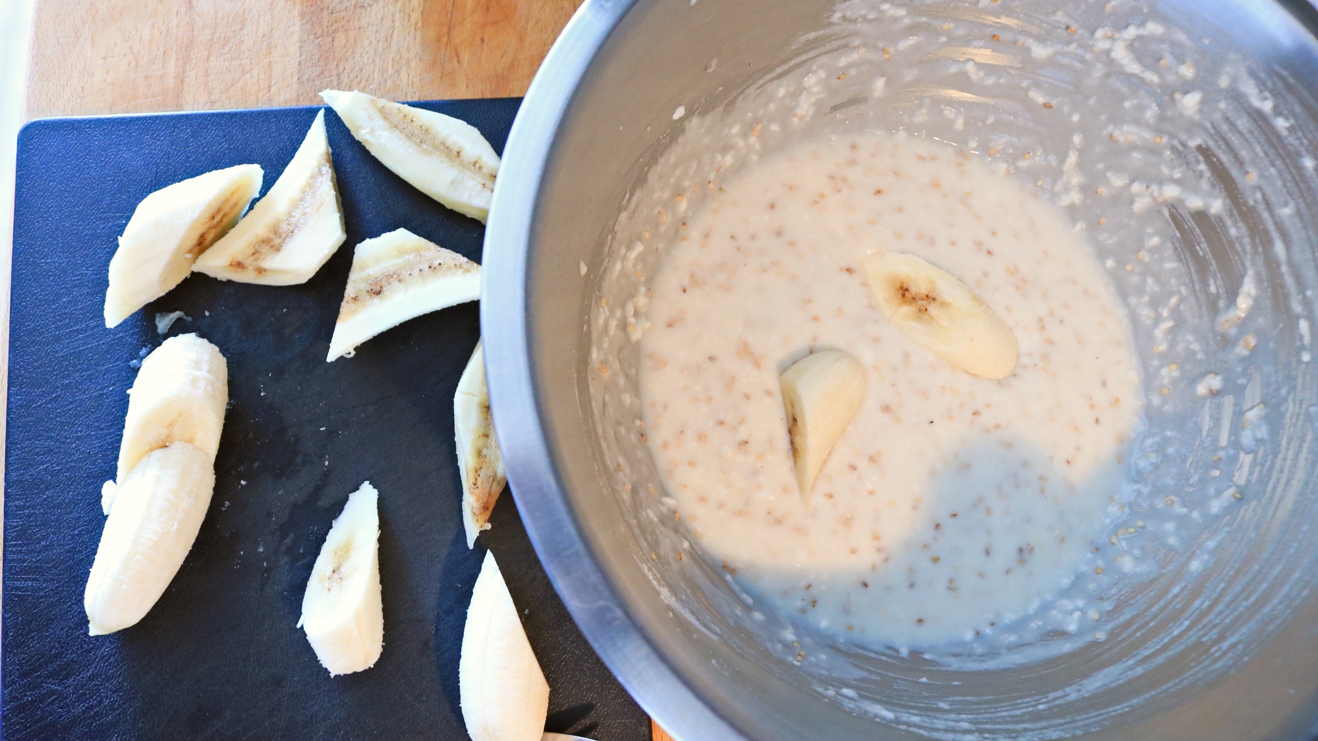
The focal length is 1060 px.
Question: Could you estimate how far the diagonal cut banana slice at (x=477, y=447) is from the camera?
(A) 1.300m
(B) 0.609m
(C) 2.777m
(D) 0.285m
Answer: D

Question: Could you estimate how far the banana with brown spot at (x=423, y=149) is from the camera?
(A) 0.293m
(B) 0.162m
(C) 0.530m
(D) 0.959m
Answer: A

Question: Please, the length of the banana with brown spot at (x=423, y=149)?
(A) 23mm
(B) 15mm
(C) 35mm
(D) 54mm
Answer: D

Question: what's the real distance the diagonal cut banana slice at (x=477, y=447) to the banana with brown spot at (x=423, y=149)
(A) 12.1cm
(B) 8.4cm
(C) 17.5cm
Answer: B

